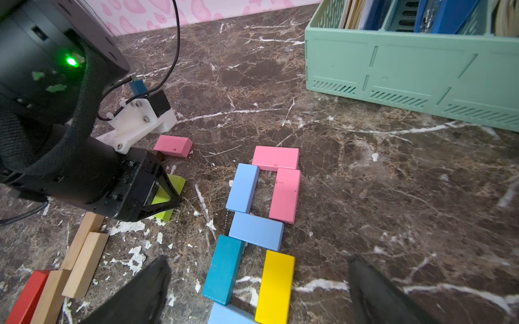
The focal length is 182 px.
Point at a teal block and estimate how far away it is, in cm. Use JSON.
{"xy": [223, 269], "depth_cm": 20.2}
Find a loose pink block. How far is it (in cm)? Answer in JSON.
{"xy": [173, 145], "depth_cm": 30.2}
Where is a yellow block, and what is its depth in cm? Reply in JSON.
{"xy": [275, 286], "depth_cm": 18.2}
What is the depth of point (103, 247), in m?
0.267
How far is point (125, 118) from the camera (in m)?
0.204
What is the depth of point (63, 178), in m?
0.142
